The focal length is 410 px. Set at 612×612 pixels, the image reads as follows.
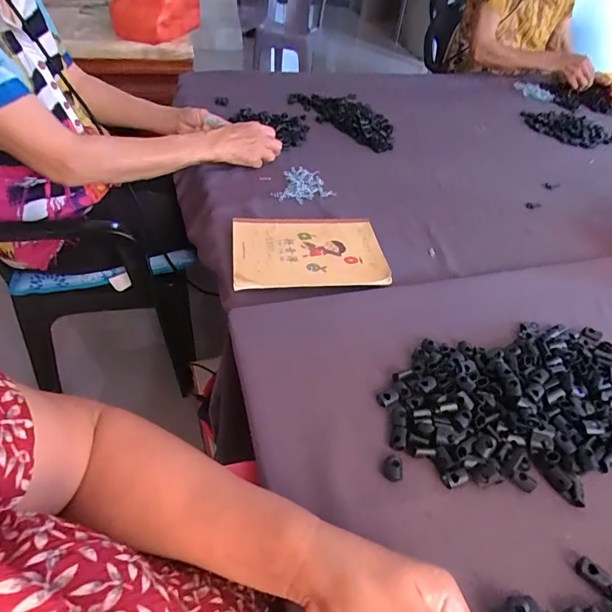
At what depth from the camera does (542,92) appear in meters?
1.310

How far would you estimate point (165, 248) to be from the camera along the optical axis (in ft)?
2.612

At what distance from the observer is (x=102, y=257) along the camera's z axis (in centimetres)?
73.1

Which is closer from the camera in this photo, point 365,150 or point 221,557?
point 221,557

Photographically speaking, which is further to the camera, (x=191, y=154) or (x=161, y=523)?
(x=191, y=154)

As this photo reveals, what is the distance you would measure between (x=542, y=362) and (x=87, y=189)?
74.1 centimetres

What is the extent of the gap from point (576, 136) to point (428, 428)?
1.026 m

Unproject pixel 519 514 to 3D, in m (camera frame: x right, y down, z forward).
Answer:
(0.181, 0.177, 0.347)

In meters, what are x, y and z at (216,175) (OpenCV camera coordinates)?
(-0.161, -0.235, 0.739)

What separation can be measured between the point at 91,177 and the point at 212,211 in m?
0.173

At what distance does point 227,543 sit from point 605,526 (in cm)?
31.8

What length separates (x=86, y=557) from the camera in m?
0.179

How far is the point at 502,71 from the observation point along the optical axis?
144.7 cm

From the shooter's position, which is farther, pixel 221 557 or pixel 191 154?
pixel 191 154

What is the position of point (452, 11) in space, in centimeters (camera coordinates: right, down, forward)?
(65.9, -132.9, 184.7)

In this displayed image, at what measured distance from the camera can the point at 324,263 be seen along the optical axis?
0.568 meters

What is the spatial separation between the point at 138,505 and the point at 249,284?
0.296m

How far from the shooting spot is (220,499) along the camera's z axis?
0.281 metres

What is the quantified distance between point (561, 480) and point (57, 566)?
0.383 m

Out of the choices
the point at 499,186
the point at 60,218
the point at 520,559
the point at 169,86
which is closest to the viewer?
the point at 520,559

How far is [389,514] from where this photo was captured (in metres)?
0.341

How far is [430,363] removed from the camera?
433 millimetres

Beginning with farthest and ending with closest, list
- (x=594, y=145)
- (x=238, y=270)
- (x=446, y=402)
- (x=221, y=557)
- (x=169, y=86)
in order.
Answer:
(x=169, y=86) > (x=594, y=145) > (x=238, y=270) > (x=446, y=402) > (x=221, y=557)
